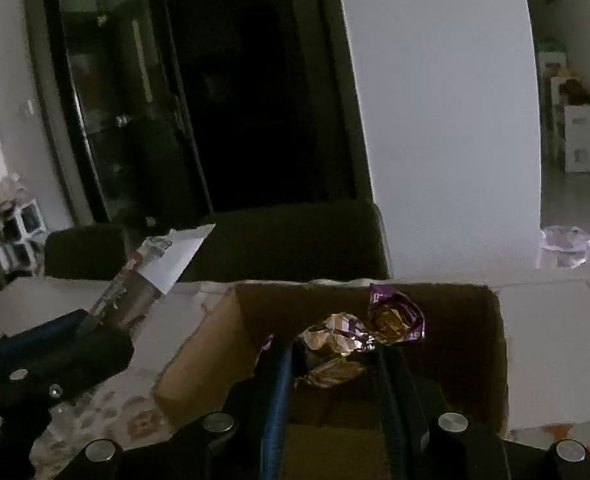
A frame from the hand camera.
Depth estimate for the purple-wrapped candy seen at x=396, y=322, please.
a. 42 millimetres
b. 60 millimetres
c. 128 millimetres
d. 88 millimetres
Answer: c
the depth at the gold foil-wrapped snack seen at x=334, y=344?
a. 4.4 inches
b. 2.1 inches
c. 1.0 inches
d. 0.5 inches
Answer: a
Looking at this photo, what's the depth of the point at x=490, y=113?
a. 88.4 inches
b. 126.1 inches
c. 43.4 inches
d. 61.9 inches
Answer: c
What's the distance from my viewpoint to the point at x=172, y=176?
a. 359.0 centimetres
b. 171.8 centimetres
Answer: b
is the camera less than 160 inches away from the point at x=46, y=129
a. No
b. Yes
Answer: b
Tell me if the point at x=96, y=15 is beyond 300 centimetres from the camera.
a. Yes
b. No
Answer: b
